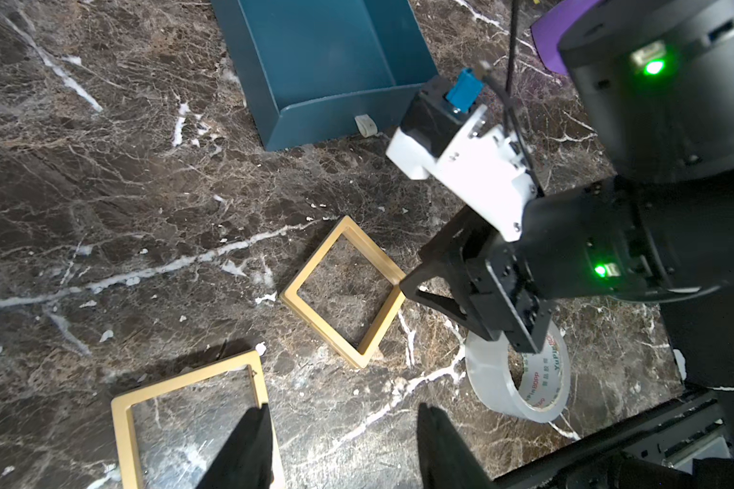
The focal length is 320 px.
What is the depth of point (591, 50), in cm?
10.9
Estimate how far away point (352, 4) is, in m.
0.383
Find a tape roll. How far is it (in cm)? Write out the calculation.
Location: (537, 401)
Edge pixels: (470, 381), (570, 370)
Apparent span = √((570 − 470)² + (381 − 370)²) = 101 px
Actual span ≈ 10.2 cm
Distance = focal length × actual span / apparent span = 320 × 10.2 / 101 = 32.3 cm
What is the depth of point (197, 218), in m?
0.255
